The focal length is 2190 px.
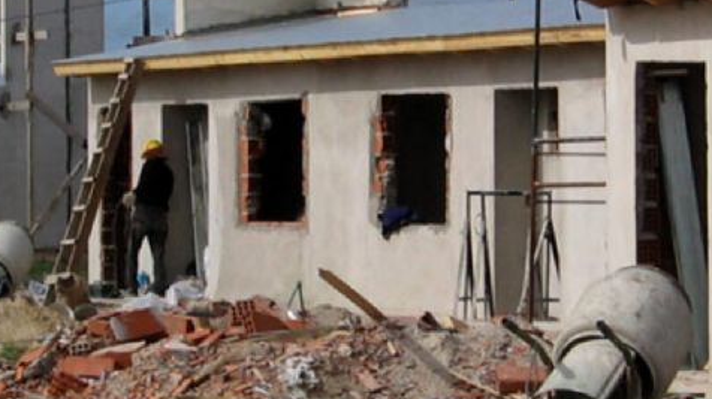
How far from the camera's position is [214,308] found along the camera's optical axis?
22.1 meters

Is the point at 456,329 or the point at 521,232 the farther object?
the point at 521,232

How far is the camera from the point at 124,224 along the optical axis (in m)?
29.8

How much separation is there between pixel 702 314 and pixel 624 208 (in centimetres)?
111

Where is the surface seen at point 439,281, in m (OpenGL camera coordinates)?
(0.88, -0.87, -23.24)

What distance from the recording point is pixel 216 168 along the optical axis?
27084 mm

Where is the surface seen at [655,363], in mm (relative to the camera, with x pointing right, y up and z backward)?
(1743, -957, -12696)

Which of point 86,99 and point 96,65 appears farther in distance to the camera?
point 86,99

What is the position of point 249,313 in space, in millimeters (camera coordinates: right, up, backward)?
(-936, -995, -19181)

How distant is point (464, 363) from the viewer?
55.1ft

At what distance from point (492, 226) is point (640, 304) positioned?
9.61 metres

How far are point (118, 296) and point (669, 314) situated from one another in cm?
1606

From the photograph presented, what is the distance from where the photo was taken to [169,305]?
2399 cm

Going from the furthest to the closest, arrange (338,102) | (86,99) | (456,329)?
1. (86,99)
2. (338,102)
3. (456,329)

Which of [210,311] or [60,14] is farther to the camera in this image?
[60,14]

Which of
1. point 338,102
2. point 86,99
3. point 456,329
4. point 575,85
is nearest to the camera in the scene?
point 456,329

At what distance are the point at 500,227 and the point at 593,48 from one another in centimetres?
255

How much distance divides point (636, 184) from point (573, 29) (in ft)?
8.26

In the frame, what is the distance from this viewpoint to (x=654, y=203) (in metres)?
18.6

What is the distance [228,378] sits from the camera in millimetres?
17016

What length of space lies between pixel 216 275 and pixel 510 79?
20.4ft

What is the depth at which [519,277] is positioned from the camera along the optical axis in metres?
22.8

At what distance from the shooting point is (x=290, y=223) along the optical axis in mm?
26060
